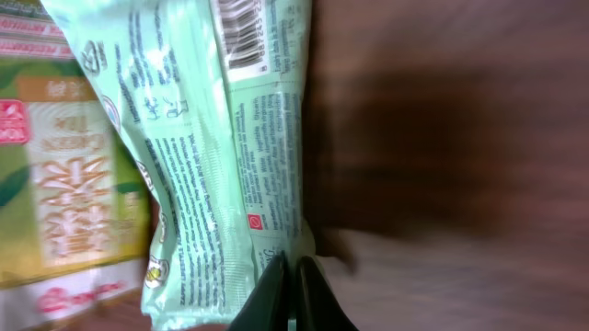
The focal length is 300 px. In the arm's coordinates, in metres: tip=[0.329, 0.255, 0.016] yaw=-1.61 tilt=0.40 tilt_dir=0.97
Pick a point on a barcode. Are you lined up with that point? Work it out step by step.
Barcode: at (242, 15)
Going straight down, the gripper lands at: (310, 243)
Gap right in the image ≈ -0.017 m
Gap up in the image ≈ 0.078 m
Image right, in the arm's axes = (cos(yaw), sin(yaw)) = (cos(-1.61), sin(-1.61)) = (-0.039, -0.999)
Image up, in the arm's axes = (-sin(yaw), cos(yaw)) = (0.999, -0.039)
Move = gap right * image right + gap up * image up = -0.017 * (-0.039, -0.999) + 0.078 * (0.999, -0.039) = (0.079, 0.014) m
Target = tip + move = (0.329, 0.255) + (0.079, 0.014) = (0.408, 0.269) m
Length of the move = sqrt(0.079^2 + 0.014^2) = 0.080 m
Lined up (within 0.02 m)? 0.080 >= 0.02, so no
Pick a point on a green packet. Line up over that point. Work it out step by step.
Green packet: at (193, 63)
Going straight down, the gripper lands at: (310, 243)
Gap right in the image ≈ -0.036 m
Gap up in the image ≈ 0.066 m
Image right, in the arm's axes = (cos(yaw), sin(yaw)) = (cos(-1.61), sin(-1.61)) = (-0.039, -0.999)
Image up, in the arm's axes = (-sin(yaw), cos(yaw)) = (0.999, -0.039)
Move = gap right * image right + gap up * image up = -0.036 * (-0.039, -0.999) + 0.066 * (0.999, -0.039) = (0.067, 0.033) m
Target = tip + move = (0.329, 0.255) + (0.067, 0.033) = (0.396, 0.288) m
Length of the move = sqrt(0.067^2 + 0.033^2) = 0.075 m
Lined up before moving (within 0.02 m)? 0.075 >= 0.02, so no
